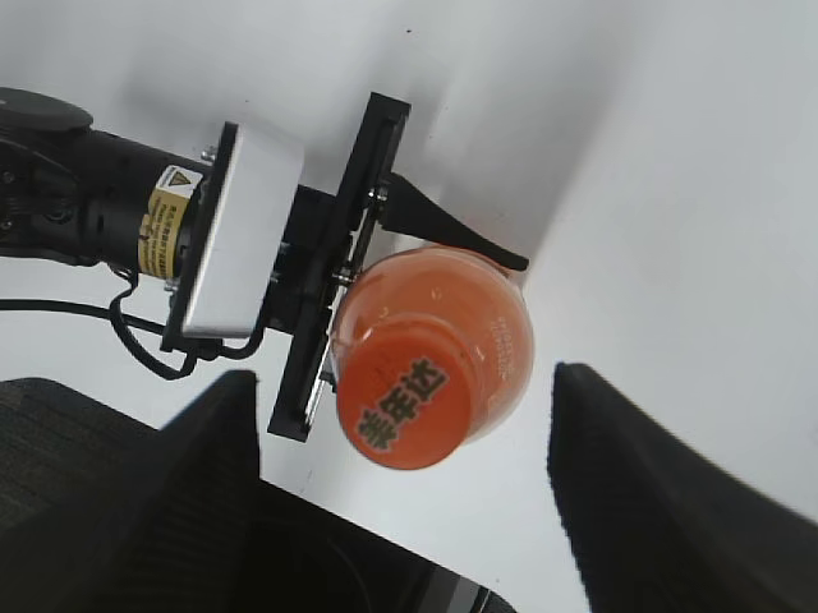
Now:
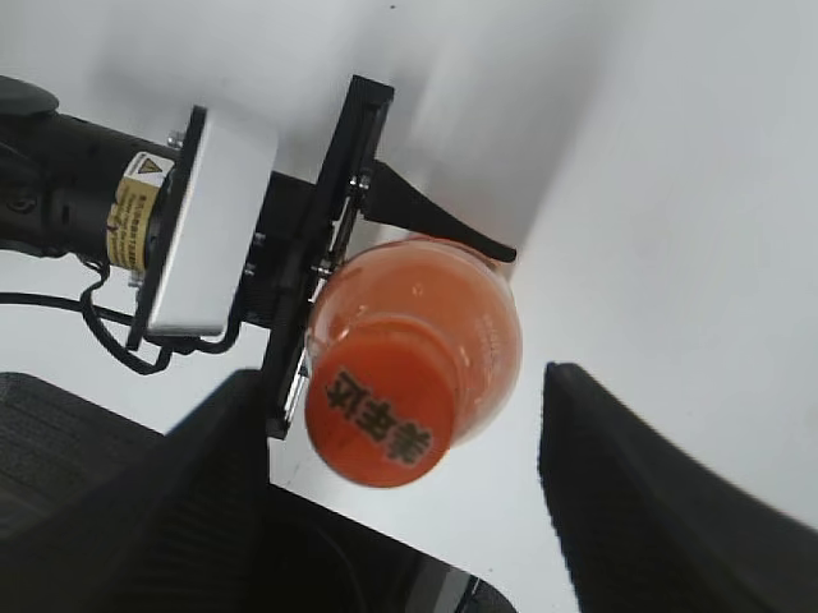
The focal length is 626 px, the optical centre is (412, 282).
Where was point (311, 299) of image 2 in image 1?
[330, 306]
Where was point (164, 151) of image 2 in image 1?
[193, 165]
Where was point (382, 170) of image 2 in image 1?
[400, 183]
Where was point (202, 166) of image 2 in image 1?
[234, 179]
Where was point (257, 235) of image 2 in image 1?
[283, 244]
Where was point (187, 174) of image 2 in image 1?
[219, 187]
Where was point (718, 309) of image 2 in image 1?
[726, 319]
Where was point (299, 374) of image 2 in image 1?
[320, 378]
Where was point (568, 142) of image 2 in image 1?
[578, 156]
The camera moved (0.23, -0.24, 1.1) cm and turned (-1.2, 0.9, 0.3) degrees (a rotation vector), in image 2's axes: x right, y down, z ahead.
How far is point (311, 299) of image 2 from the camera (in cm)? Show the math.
Same point in image 1: (330, 306)
Lens distortion: small
Without the rotation = (330, 306) rotated by (1.2, -0.9, -0.3) degrees = (320, 293)
Parallax in x = 320 − 311 = 9 px, too small to triangulate
Estimated depth ≈ 26.0 cm
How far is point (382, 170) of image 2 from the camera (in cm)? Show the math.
Same point in image 1: (400, 183)
Lens distortion: small
Without the rotation = (400, 183) rotated by (1.2, -0.9, -0.3) degrees = (390, 170)
Parallax in x = 390 − 382 = 8 px, too small to triangulate
Estimated depth ≈ 25.4 cm
